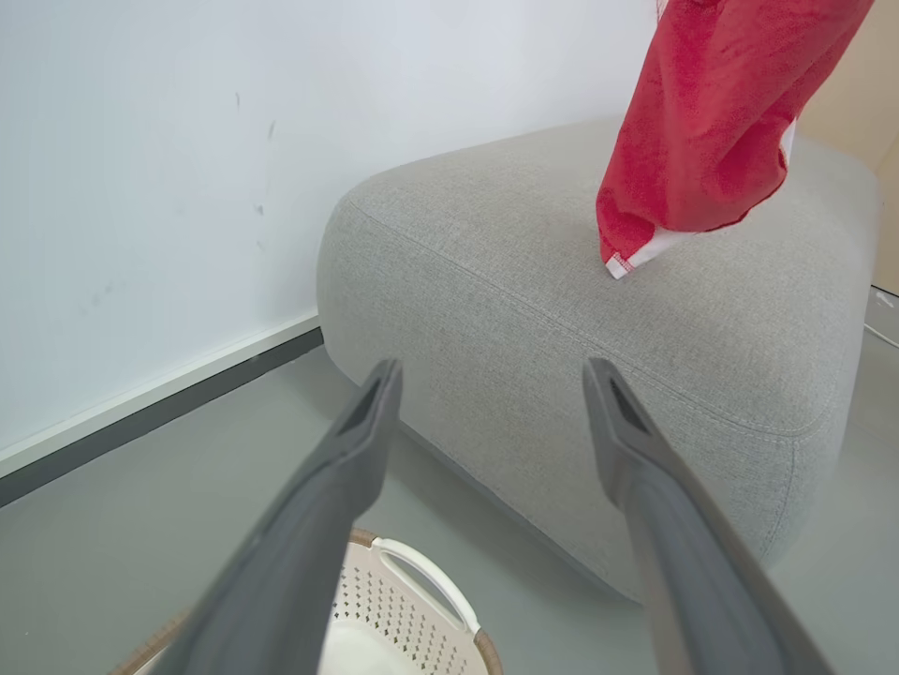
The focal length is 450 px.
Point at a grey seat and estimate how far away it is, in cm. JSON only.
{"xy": [471, 289], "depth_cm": 41.6}
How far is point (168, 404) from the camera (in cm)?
58.4
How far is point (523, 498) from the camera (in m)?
0.456
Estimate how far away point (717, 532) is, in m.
0.069
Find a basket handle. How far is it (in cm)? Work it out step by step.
Pixel: (404, 554)
Edge pixels: (376, 538), (477, 620)
Apparent size = sqrt((477 - 376)**2 + (620 - 538)**2) = 130 px
True size ~ 10.7 cm
Depth = focal length * true size / apparent size = 450 * 10.7 / 130 = 37.0 cm
